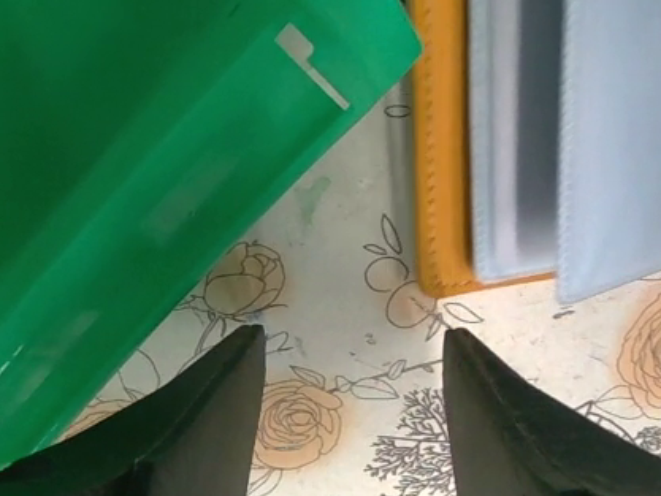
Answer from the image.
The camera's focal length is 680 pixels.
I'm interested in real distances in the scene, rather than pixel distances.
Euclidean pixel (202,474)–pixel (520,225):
8.8 cm
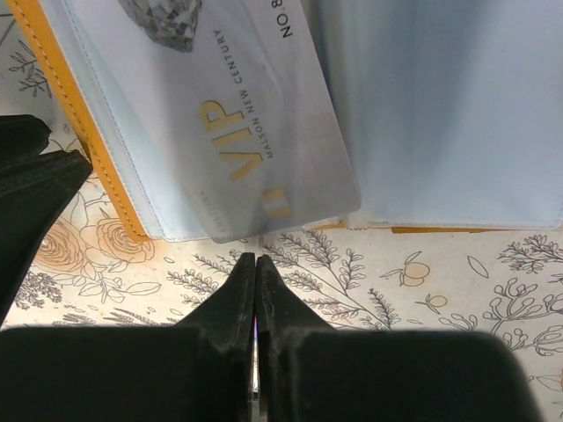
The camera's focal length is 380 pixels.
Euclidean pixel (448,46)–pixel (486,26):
0.8 cm
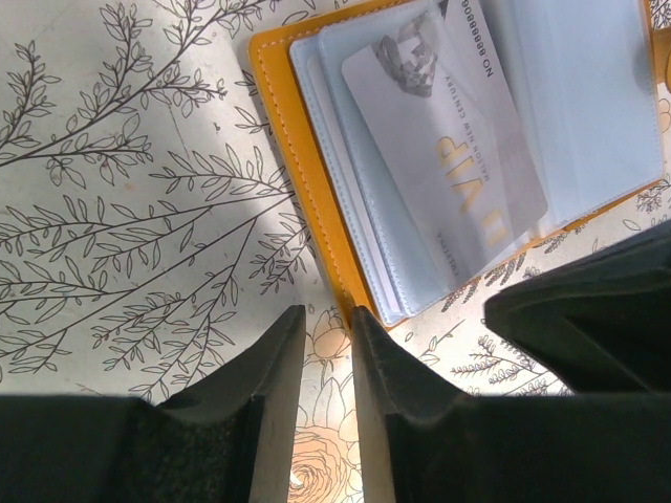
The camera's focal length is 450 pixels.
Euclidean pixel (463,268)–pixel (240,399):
10.7 cm
